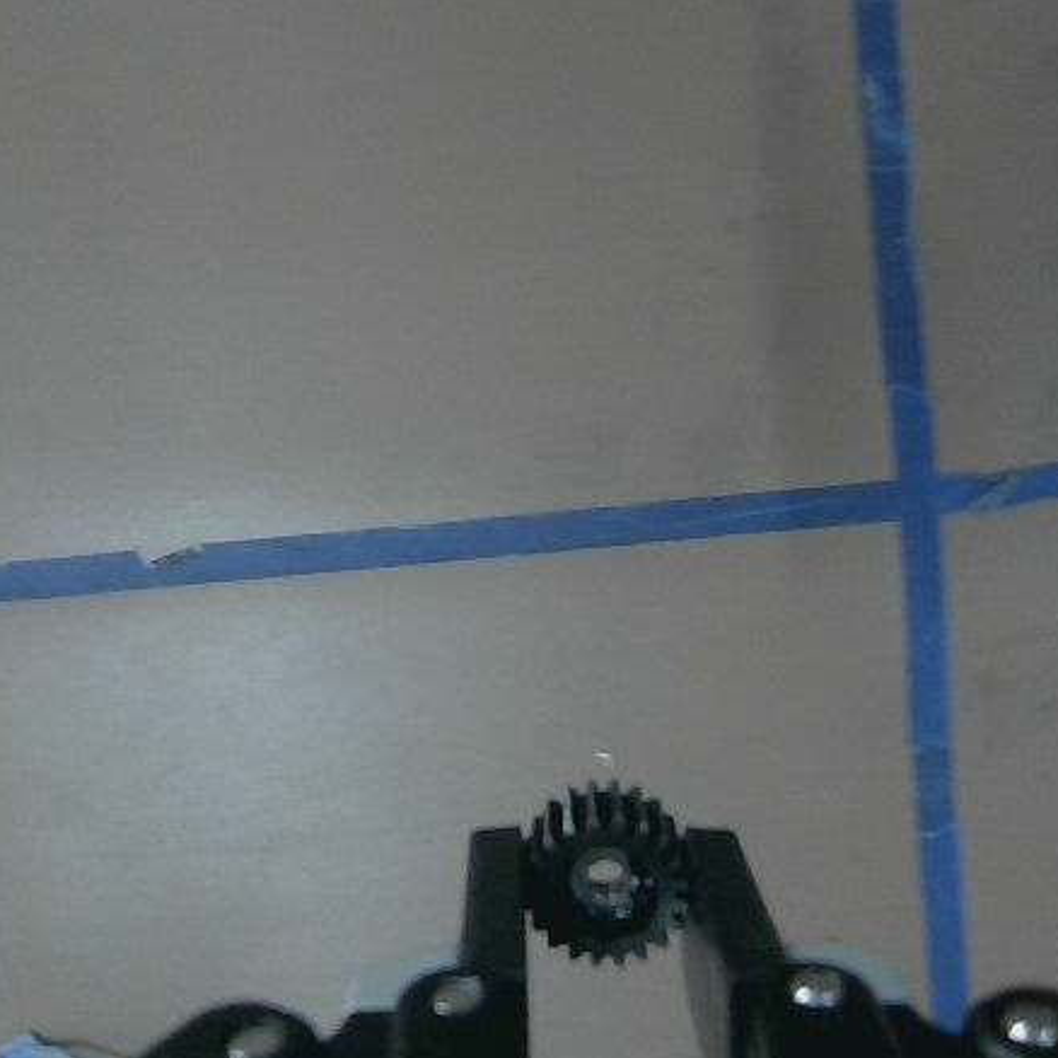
### please estimate depth for the small black toothed bearing gear
Roughly is fine. Say it as you would aloud.
fourteen centimetres

### Could you tell me whether the small black toothed bearing gear would fit into a gap 5 centimetres wide?
yep

